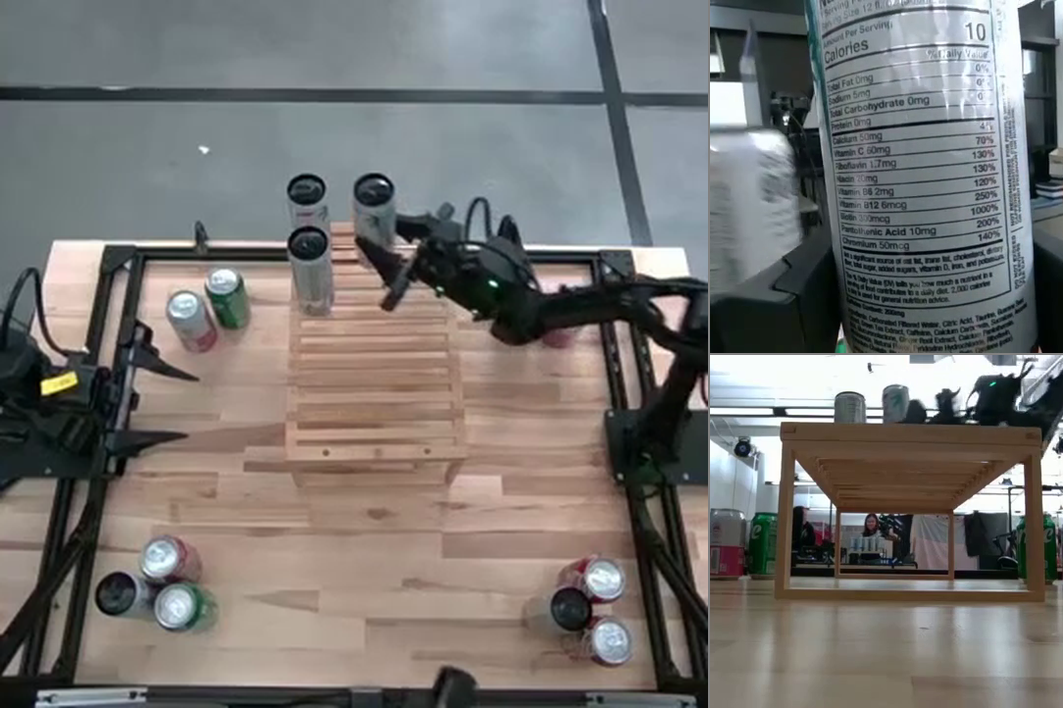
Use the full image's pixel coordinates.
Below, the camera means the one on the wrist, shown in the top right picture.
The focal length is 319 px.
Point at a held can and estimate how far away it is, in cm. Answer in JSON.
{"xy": [921, 176], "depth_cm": 6.1}
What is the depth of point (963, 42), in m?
0.062
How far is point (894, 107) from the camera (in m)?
0.061
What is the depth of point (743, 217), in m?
0.123
